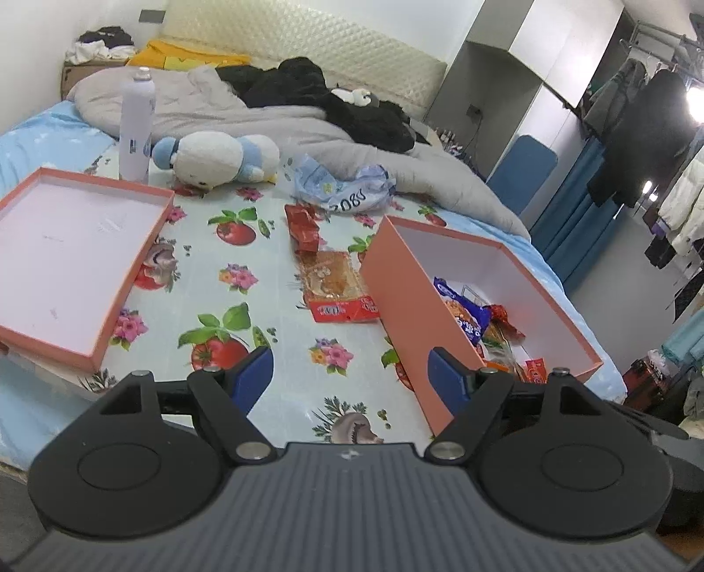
The camera is separated from the spot at pixel (414, 367) by 41.5 cm.
The camera is separated from the spot at pixel (451, 351) by 35.7 cm.
The camera is separated from the spot at pixel (577, 219) by 205.0 cm.
The camera is separated from the spot at pixel (101, 368) by 26.2 cm.
The camera is separated from the spot at pixel (303, 129) by 78.0 cm.
The camera is separated from the spot at pixel (537, 378) by 50.4 cm.
